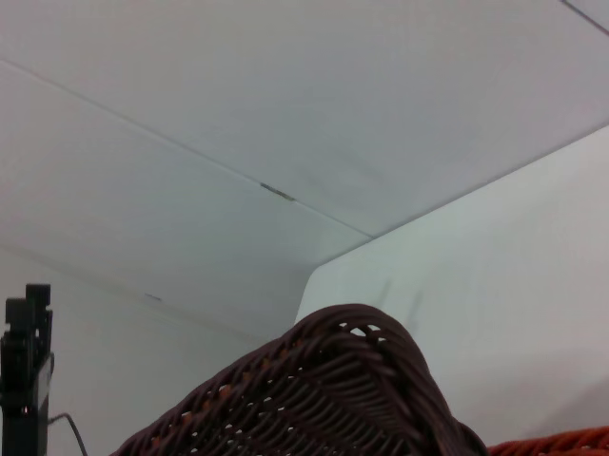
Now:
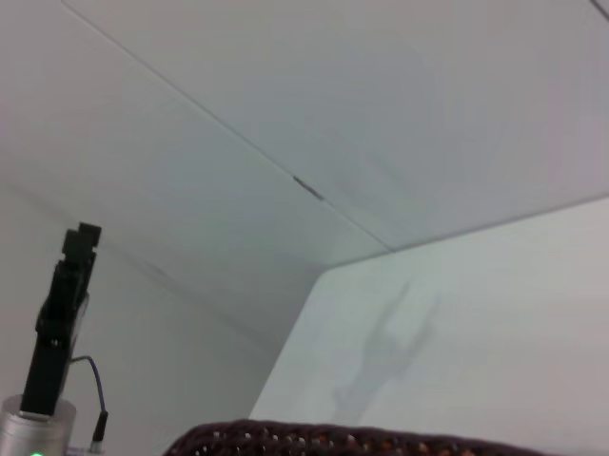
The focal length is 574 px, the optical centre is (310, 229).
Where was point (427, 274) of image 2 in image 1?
[410, 255]
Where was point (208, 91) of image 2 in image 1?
[158, 114]
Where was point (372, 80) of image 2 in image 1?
[312, 74]
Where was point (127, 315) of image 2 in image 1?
[133, 348]
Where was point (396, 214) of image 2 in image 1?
[368, 201]
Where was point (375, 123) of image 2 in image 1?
[325, 116]
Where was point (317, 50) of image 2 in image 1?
[251, 54]
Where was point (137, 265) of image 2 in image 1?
[133, 297]
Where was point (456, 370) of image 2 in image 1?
[449, 347]
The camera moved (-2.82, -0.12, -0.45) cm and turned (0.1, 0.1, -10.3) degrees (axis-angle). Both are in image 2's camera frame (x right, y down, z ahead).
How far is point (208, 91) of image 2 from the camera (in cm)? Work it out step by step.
Same point in image 1: (158, 114)
Lens distortion: small
Corrected for the turn = (158, 114) rotated by (-0.1, -0.1, 10.3) degrees = (180, 90)
Parallax in x = 180 - 208 = -28 px
Pixels from centre = 180 - 310 = -130 px
Depth = (focal length · move right - pixels from centre · move ahead) / parallax = (574 · (-2.82) - (-130) · (-0.45)) / (-28) = (-1618.68 - 58.5) / (-28) = -1677.18 / (-28) = 59.9 cm
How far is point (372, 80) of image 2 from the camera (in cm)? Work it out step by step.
Same point in image 1: (312, 74)
Lens distortion: small
Corrected for the turn = (312, 74) rotated by (-0.1, -0.1, 10.3) degrees = (339, 78)
Parallax in x = 339 - 372 = -33 px
Pixels from centre = 339 - 310 = 29 px
Depth = (focal length · move right - pixels from centre · move ahead) / parallax = (574 · (-2.82) - 29 · (-0.45)) / (-33) = (-1618.68 - (-13.05)) / (-33) = -1605.63 / (-33) = 48.7 cm
